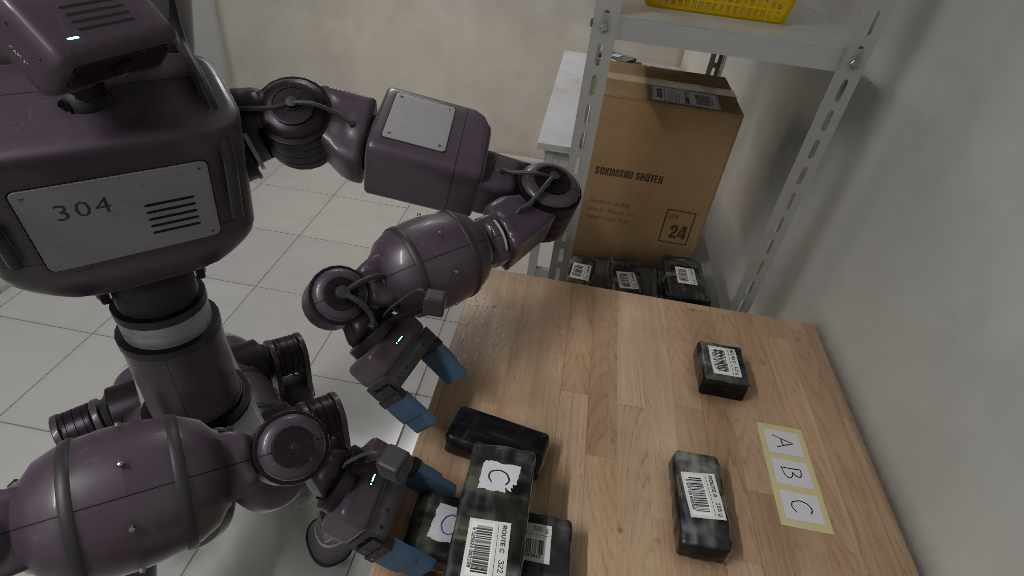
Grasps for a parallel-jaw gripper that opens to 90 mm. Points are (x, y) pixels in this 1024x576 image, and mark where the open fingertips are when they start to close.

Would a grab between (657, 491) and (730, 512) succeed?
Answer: Yes

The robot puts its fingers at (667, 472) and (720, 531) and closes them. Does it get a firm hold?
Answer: No

